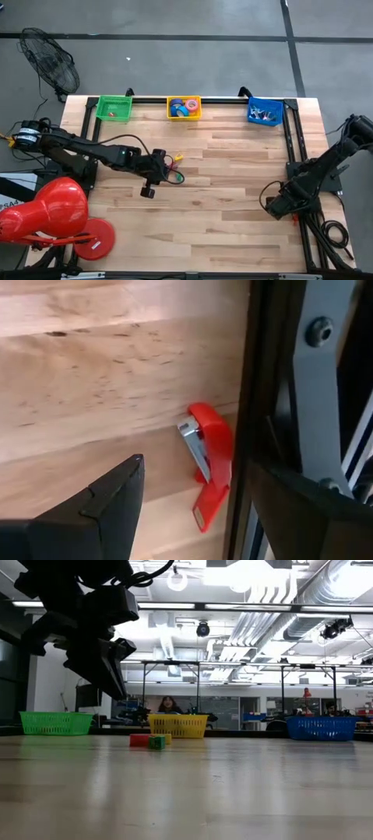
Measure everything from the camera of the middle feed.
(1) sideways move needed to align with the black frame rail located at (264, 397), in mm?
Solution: right by 24 millimetres
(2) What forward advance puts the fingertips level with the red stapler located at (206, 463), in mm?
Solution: 9 millimetres
